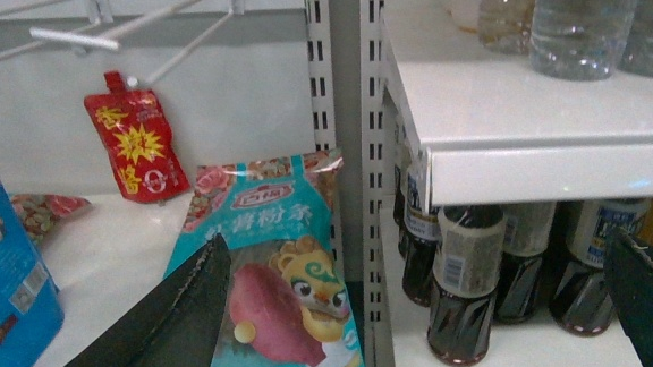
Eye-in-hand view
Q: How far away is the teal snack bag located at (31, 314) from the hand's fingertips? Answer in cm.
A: Something like 43.8 cm.
